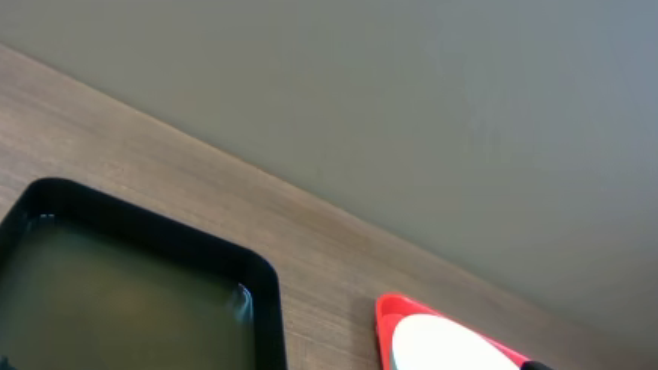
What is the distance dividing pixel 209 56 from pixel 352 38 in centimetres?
16.3

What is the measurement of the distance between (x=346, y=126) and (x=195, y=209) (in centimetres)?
23.3

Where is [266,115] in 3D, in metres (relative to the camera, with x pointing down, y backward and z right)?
(-0.084, -0.596, -0.077)

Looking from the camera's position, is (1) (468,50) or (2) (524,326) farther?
(2) (524,326)

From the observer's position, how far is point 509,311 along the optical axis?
0.67m

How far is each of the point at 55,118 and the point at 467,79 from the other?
1.488 ft

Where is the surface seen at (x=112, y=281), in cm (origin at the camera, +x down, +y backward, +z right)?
(6.6, -31.9, -14.9)

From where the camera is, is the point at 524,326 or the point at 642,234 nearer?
the point at 524,326

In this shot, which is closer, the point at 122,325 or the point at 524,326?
the point at 122,325

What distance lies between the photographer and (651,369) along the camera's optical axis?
2.568 feet

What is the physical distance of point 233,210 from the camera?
49.6cm

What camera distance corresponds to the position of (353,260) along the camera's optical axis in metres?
0.55

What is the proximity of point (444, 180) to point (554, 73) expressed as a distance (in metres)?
0.17

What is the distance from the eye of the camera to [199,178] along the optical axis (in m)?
0.51

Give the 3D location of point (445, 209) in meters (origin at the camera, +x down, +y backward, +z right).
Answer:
(0.033, -0.678, 0.154)

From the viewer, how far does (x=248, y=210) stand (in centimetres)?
51.2

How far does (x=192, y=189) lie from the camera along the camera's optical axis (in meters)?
0.49

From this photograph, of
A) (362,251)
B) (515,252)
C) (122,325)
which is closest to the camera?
(122,325)

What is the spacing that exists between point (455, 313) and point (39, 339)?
1.484 feet

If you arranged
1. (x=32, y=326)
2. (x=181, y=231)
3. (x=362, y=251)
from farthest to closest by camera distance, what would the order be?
(x=362, y=251), (x=181, y=231), (x=32, y=326)

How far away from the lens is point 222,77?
572 millimetres

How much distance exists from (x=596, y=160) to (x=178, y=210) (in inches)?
20.82

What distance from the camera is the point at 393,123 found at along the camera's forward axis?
2.025ft
